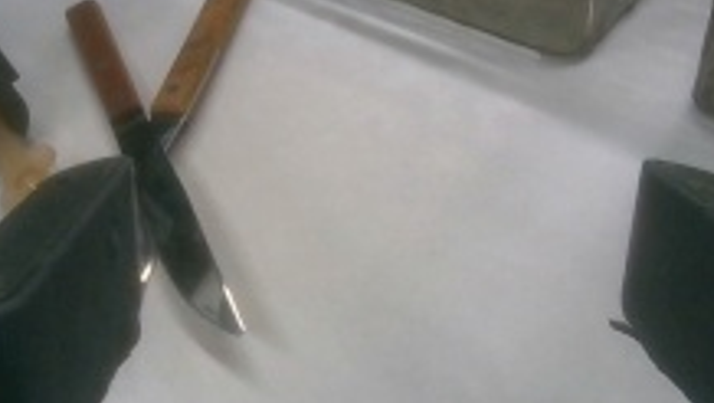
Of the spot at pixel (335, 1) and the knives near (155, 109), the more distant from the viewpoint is the spot at pixel (335, 1).
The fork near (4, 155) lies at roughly 0.249 metres from the camera.
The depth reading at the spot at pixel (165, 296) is 0.210 metres.
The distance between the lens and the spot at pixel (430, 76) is 0.255 metres.
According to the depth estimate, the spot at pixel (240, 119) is 0.256 metres from the camera.
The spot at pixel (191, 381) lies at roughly 0.191 metres from the camera.
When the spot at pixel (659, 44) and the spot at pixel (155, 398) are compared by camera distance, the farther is the spot at pixel (659, 44).
